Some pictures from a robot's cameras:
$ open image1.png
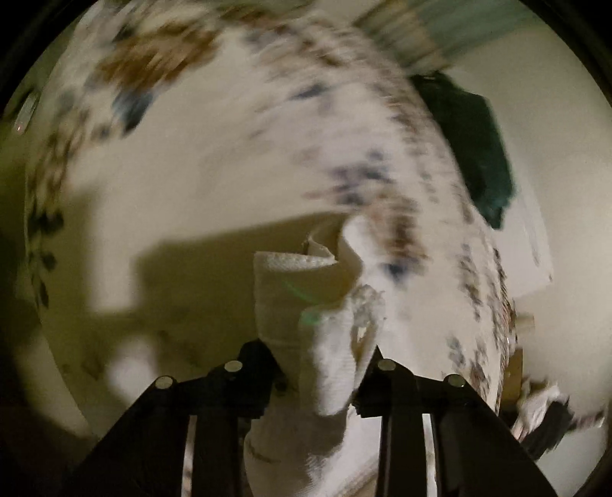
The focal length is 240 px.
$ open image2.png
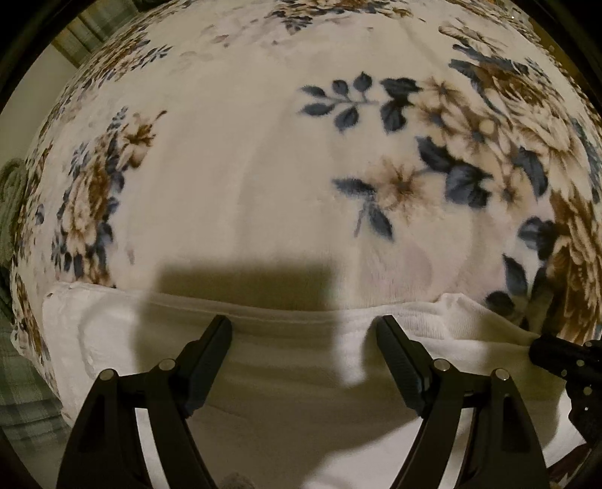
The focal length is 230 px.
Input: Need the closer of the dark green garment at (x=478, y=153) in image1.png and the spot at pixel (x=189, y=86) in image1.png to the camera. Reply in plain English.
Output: The spot at pixel (x=189, y=86) in image1.png, by the look of it.
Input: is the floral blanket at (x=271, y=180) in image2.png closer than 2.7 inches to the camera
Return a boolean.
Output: false
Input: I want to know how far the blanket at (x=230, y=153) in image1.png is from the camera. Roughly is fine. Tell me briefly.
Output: About 7 inches from the camera.
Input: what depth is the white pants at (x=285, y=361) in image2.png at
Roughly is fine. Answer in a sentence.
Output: It's 4 inches away.
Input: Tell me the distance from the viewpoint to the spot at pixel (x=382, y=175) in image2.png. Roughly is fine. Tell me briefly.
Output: Looks like 5 inches.
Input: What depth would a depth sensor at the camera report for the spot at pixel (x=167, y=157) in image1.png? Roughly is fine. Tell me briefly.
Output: Estimated at 6 inches.
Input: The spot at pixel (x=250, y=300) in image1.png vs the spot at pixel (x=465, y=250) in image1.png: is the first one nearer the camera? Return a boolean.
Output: true
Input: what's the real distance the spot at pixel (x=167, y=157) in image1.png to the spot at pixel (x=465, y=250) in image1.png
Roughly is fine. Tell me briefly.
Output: Straight line: 28 inches.
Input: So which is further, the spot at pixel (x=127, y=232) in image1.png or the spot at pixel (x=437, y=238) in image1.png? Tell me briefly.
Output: Probably the spot at pixel (x=437, y=238) in image1.png.
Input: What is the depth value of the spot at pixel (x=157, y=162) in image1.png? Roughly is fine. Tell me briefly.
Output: 6 inches from the camera.
